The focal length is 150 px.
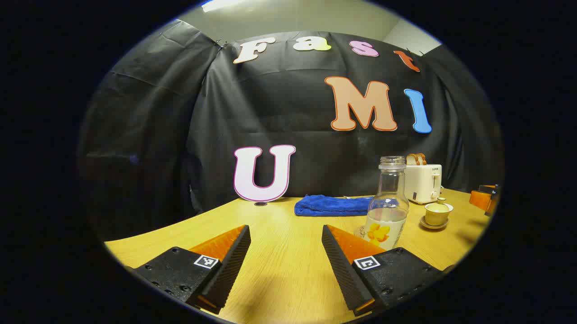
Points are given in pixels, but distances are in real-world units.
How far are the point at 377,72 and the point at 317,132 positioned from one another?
1.974 feet

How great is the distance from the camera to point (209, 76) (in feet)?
2.263

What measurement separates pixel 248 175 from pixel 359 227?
59.2cm

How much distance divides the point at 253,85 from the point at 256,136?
360 millimetres

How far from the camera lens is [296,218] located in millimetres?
440

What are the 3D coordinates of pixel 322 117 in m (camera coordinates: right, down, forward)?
(0.165, -0.268, 0.666)

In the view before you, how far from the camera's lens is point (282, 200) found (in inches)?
27.51

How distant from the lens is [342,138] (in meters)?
0.663

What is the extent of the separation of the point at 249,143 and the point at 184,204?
579mm

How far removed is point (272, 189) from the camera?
688 mm

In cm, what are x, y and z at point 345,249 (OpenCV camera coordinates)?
(4.4, 7.6, 9.0)

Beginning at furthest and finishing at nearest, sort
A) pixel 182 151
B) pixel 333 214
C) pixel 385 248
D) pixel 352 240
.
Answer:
pixel 182 151 > pixel 333 214 > pixel 385 248 > pixel 352 240

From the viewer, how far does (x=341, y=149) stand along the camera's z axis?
0.676 m

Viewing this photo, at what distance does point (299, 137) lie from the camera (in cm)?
71.0

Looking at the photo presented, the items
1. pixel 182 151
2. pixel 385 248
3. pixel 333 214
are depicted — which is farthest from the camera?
pixel 182 151

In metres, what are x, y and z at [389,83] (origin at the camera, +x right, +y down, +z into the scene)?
(0.587, -0.547, 0.561)

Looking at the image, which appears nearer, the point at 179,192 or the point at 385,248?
the point at 385,248

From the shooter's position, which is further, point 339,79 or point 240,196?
point 240,196

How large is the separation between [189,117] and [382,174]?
0.945 m

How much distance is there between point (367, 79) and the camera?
0.585 m

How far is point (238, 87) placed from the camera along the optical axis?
0.740m

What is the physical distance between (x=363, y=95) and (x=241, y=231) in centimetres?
79.8

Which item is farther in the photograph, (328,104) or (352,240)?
(328,104)
